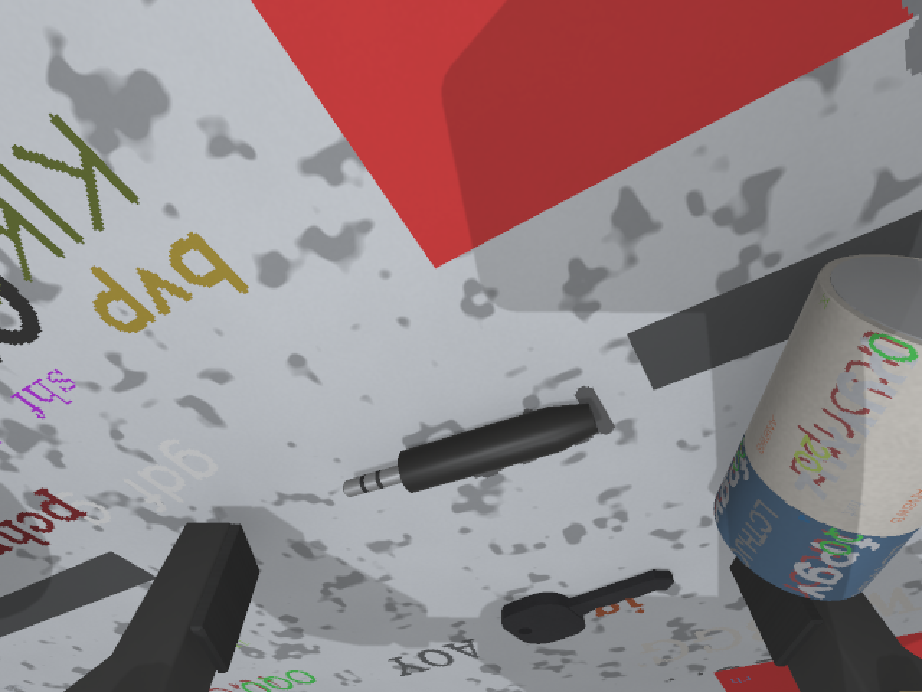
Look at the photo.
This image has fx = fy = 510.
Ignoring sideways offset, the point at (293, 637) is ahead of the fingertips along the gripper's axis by 0.7cm.
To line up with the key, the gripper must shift right.
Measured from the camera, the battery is 6.8cm away.
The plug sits 3.4cm from the gripper's fingertips.
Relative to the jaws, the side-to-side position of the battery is 4.1cm to the right.
